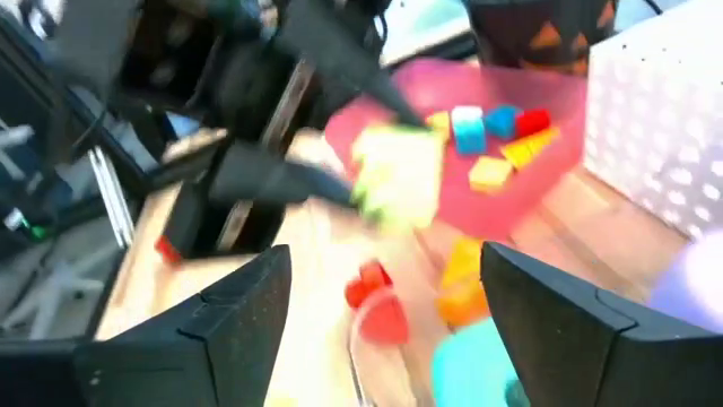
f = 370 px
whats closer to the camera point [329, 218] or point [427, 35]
point [329, 218]
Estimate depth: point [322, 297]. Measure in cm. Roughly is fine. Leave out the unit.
35
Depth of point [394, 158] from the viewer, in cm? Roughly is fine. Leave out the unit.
13
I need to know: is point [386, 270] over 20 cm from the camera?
Yes
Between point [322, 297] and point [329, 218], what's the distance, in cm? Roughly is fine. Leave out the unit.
11
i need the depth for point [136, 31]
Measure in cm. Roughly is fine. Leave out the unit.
13
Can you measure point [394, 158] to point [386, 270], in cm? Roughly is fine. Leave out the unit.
24
